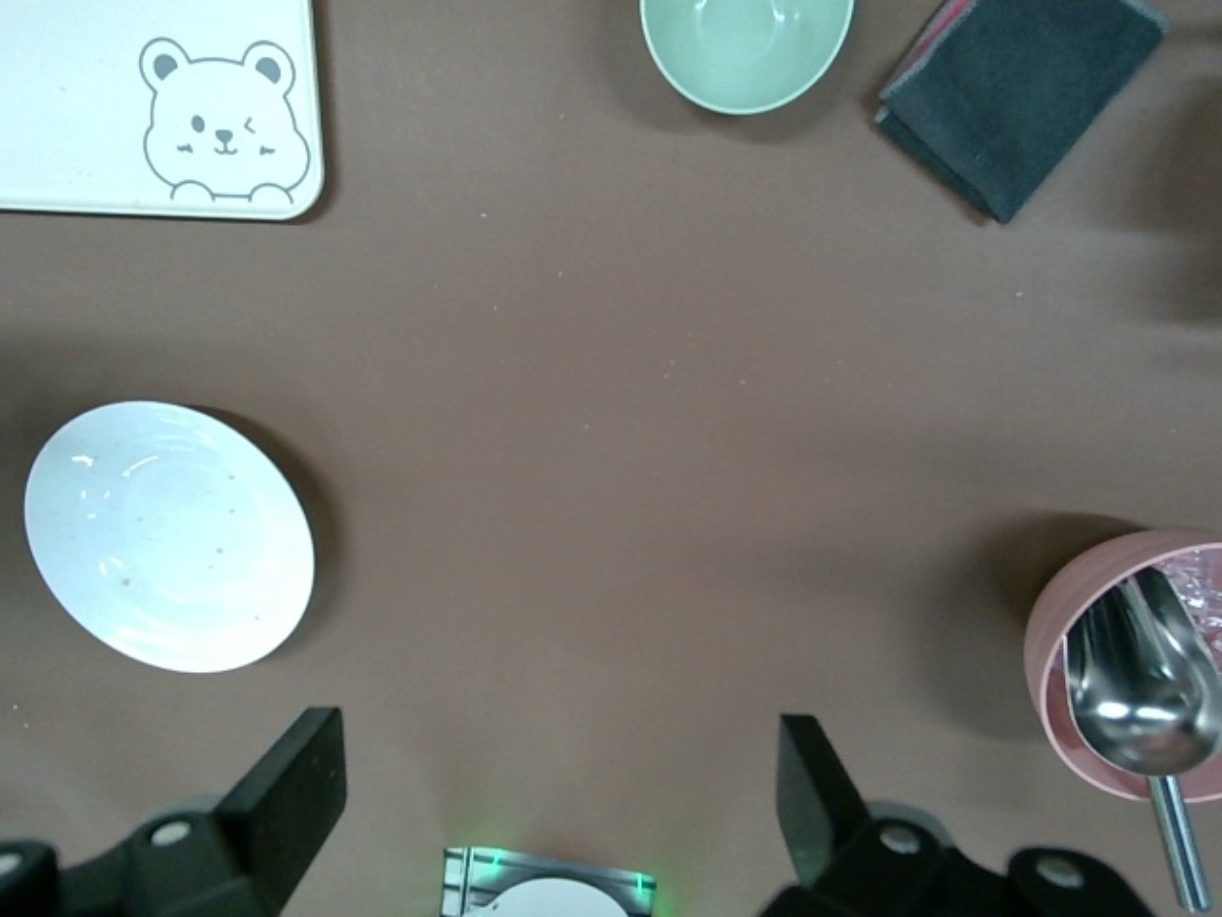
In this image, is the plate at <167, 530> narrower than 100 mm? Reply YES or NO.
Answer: NO
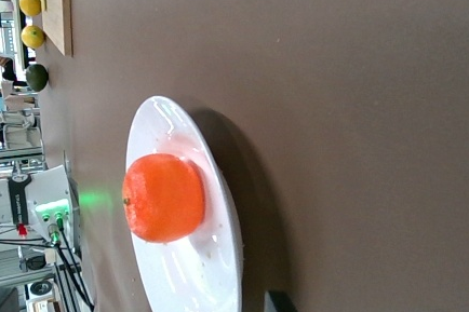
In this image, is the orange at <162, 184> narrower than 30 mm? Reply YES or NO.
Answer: NO
